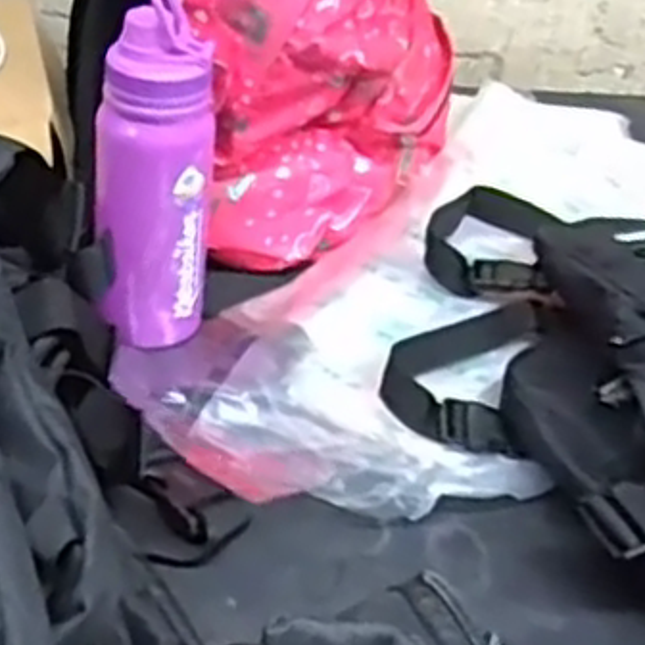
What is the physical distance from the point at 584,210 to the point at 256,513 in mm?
360

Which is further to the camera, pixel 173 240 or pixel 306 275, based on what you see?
pixel 306 275

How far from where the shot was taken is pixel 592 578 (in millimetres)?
716

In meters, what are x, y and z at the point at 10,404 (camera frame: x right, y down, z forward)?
(-0.149, 0.039, 0.568)

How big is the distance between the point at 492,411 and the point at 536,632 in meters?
0.155

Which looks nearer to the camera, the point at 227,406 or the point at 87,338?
the point at 87,338

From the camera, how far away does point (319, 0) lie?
0.775m

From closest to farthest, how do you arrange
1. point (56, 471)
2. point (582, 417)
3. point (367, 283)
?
point (56, 471)
point (582, 417)
point (367, 283)

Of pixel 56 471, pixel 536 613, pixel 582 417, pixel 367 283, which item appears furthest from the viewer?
pixel 367 283

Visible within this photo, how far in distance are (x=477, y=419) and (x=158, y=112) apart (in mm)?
285

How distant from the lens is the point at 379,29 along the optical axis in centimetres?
84.7

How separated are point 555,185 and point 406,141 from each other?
0.119m

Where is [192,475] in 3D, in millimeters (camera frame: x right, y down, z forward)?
(-79, 92, 727)

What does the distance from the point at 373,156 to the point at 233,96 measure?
15.6 centimetres

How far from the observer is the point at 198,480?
724 millimetres

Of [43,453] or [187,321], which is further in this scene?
[187,321]

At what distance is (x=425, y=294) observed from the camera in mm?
860

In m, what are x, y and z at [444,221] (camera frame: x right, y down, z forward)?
(0.089, -0.074, 0.880)

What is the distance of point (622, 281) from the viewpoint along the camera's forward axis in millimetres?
758

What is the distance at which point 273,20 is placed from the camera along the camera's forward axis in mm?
777

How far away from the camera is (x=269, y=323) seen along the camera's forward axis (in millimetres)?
871

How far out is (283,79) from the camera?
2.656 ft

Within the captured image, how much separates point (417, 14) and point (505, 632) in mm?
495
